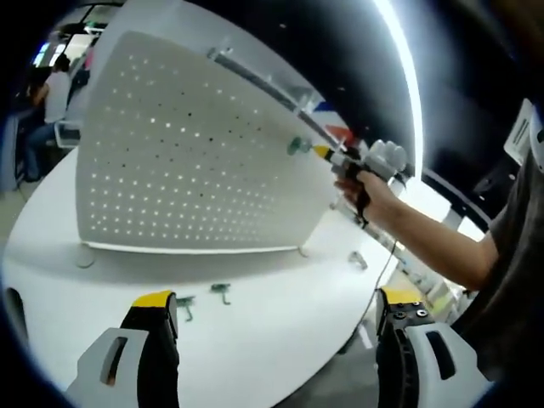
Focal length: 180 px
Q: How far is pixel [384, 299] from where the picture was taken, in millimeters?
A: 84
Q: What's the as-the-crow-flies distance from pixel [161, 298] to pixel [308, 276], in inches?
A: 21
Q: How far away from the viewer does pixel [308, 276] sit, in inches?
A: 22
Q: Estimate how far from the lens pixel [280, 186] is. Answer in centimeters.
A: 44
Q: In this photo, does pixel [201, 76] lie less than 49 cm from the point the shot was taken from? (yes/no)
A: Yes
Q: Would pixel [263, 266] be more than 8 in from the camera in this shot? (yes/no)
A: Yes
